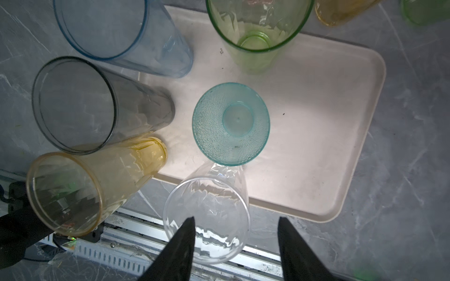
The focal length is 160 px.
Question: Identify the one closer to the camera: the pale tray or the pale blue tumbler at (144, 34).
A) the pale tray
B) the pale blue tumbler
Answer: B)

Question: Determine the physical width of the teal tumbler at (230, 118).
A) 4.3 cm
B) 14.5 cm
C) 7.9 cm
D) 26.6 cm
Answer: C)

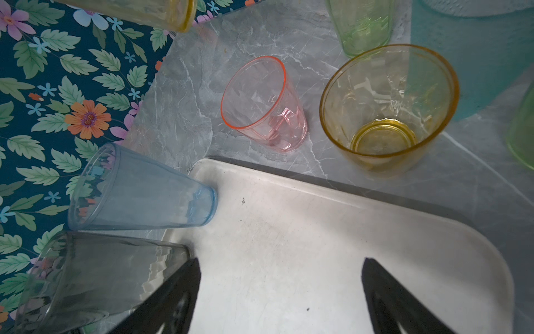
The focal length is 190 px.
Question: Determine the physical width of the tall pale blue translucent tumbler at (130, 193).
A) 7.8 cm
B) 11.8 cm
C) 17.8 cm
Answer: A)

